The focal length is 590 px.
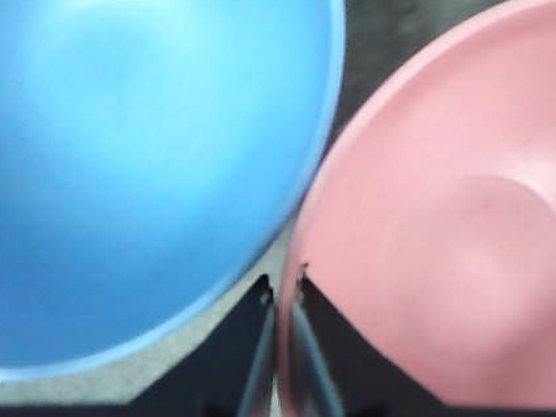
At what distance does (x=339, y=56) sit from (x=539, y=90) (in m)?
0.067

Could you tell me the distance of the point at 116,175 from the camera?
19.1 centimetres

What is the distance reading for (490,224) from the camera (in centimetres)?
18.0

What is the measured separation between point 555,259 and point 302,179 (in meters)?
0.101

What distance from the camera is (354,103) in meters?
0.204

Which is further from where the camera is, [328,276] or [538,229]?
[538,229]

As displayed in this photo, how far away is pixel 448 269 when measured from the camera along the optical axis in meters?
0.179

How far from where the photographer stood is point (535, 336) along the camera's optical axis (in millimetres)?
179

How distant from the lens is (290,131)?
152 millimetres

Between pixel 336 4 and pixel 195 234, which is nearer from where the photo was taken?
pixel 336 4

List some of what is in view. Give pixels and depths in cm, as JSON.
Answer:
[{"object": "red bowl", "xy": [509, 218], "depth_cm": 18.0}, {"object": "blue bowl", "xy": [78, 102], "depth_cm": 19.3}]

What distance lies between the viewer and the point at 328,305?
0.116m

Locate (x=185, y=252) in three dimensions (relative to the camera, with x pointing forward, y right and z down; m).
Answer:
(0.162, -0.025, 0.012)

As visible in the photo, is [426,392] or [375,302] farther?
[375,302]

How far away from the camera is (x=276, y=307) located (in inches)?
4.79

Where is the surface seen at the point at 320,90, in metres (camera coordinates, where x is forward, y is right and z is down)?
(0.127, 0.009, -0.026)

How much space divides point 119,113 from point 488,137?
0.381 ft

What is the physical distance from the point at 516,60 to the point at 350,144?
5.9cm
